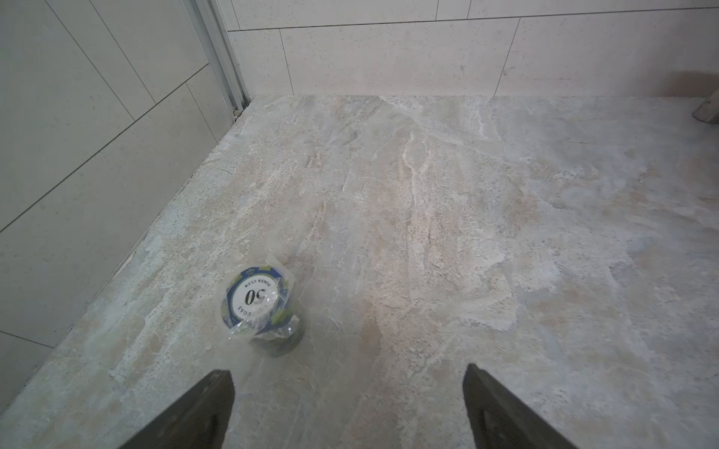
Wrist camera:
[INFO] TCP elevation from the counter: 6 centimeters.
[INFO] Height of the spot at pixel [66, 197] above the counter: 4 centimeters.
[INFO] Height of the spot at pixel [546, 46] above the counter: 4 centimeters.
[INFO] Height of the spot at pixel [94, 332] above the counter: 0 centimeters.
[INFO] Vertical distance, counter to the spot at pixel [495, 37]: 5 centimeters.
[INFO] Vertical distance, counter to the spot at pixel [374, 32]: 6 centimeters.
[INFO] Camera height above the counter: 17 centimeters.
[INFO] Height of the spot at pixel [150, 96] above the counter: 6 centimeters.
